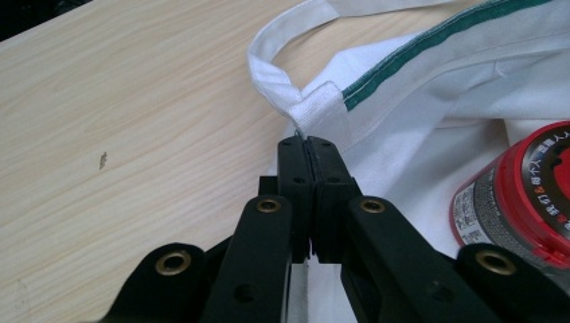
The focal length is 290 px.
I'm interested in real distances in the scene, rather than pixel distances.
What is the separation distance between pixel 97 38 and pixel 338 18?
0.255 meters

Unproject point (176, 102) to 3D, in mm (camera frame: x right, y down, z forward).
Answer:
(-96, -52, 261)

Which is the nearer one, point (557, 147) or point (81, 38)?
point (557, 147)

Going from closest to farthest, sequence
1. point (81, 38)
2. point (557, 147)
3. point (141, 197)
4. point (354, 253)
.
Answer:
point (354, 253) < point (557, 147) < point (141, 197) < point (81, 38)

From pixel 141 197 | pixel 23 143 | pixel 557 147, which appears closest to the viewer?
pixel 557 147

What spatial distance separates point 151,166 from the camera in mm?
238

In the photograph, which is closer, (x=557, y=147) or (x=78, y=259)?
(x=557, y=147)

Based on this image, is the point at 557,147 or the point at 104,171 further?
the point at 104,171

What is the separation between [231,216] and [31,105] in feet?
0.789

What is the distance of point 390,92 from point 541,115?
0.098 metres

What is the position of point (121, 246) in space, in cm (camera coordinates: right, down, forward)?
(-11.9, 6.3, 21.3)

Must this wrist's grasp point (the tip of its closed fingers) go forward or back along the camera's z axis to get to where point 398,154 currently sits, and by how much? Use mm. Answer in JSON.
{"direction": "forward", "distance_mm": 66}

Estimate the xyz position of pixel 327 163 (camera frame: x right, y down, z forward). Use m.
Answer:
(0.014, 0.001, 0.094)

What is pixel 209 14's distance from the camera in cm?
30.4

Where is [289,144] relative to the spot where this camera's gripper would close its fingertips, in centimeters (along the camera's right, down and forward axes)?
(-0.8, -1.3, 0.0)

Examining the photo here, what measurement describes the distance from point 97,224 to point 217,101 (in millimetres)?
136

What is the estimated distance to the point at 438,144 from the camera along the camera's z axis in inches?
8.22

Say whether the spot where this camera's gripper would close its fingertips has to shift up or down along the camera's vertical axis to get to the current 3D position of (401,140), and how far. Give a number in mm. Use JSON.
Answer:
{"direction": "up", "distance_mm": 19}

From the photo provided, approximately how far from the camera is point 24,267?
216mm

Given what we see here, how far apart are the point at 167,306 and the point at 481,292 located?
0.058 metres

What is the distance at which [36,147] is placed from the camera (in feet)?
0.857

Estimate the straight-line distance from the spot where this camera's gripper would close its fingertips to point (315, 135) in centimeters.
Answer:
2.9

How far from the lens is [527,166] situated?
0.126 meters

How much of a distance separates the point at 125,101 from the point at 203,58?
83 millimetres

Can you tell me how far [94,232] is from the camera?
0.221 metres

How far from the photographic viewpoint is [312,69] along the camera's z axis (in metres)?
0.257

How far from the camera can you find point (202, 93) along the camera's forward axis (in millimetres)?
262
